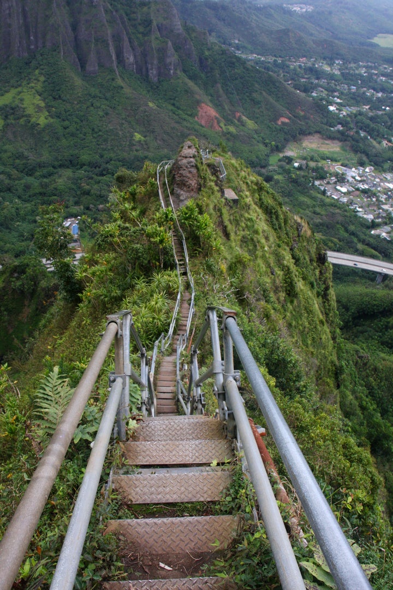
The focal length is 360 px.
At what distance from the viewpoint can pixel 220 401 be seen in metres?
3.34

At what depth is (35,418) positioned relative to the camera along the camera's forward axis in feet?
15.2

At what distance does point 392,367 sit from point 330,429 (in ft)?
95.0

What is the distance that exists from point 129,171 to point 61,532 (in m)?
25.8

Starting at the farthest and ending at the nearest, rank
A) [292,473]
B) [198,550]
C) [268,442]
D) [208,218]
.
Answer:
[208,218]
[268,442]
[198,550]
[292,473]

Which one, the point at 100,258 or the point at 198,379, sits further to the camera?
the point at 100,258

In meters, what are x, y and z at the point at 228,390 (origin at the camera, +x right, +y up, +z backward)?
(0.24, -0.70, -2.61)

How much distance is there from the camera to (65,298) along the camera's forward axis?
1556 centimetres

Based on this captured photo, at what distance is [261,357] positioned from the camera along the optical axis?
9.66m

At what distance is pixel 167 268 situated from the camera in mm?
13055

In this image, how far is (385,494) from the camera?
13.4 meters

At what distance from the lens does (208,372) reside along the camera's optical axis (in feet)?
12.4

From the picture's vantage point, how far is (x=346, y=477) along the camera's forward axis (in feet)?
17.2

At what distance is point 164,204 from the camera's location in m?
17.0

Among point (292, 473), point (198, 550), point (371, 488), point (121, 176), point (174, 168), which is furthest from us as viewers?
point (121, 176)

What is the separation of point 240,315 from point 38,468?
9.94 metres

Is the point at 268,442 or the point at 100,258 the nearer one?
the point at 268,442

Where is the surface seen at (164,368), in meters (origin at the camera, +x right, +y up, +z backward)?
(-0.73, -1.68, -8.22)

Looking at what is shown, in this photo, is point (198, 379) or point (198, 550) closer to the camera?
point (198, 550)

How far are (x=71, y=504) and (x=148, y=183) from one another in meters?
17.7

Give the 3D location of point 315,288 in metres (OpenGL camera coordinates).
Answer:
(8.98, 0.51, -27.03)

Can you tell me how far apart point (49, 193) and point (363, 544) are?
254 feet

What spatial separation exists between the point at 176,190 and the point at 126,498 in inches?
626
